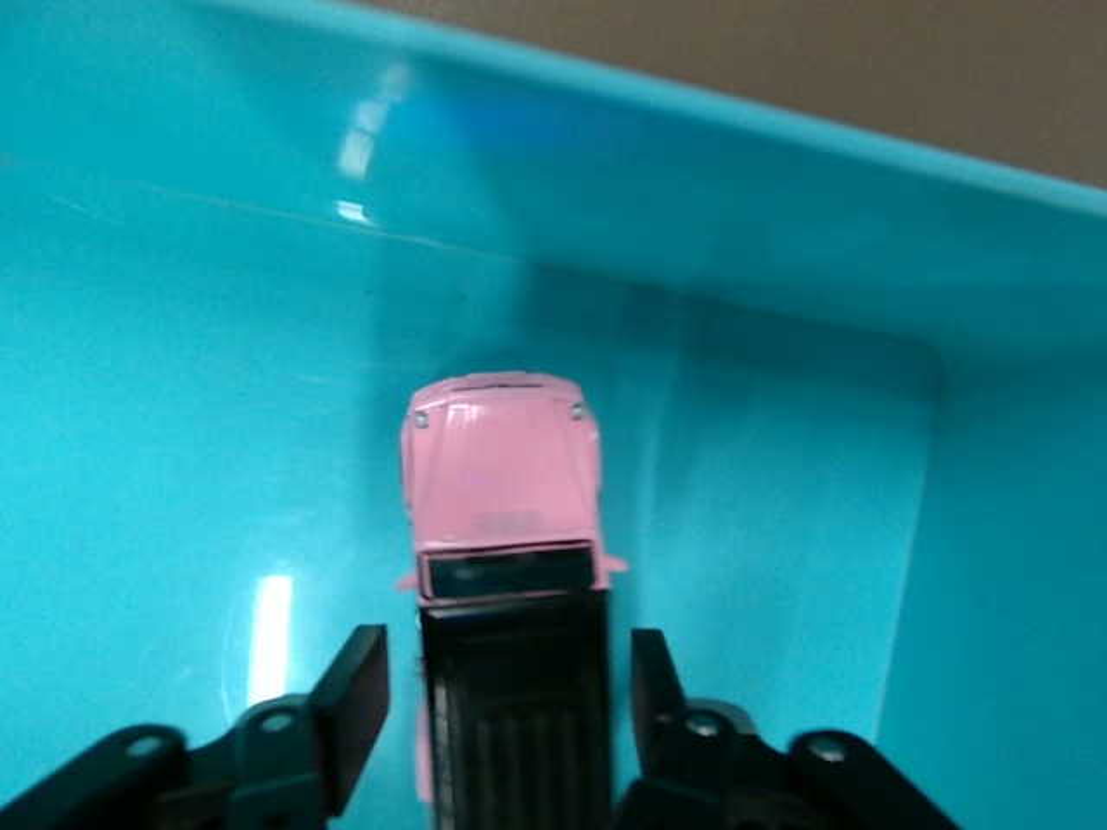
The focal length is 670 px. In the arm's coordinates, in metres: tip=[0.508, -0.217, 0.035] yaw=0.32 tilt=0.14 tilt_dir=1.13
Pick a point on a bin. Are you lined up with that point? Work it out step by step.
Bin: pixel (286, 215)
Where the gripper would land: (513, 661)
Offset right in the image ≈ -0.060 m
Offset up in the image ≈ 0.117 m
Image right, in the arm's axes = (cos(yaw), sin(yaw)) = (cos(0.32), sin(0.32)) = (0.949, 0.315)
Image up, in the arm's axes = (-sin(yaw), cos(yaw)) = (-0.315, 0.949)
Move = offset right × image right + offset up × image up = -0.060 × (0.949, 0.315) + 0.117 × (-0.315, 0.949) = (-0.094, 0.092) m
New position = tip + move = (0.508, -0.217) + (-0.094, 0.092) = (0.414, -0.125) m
Distance to move = √((-0.094)² + 0.092²) = 0.132 m
Lined up (within 0.02 m)? 0.132 ≥ 0.02, so no
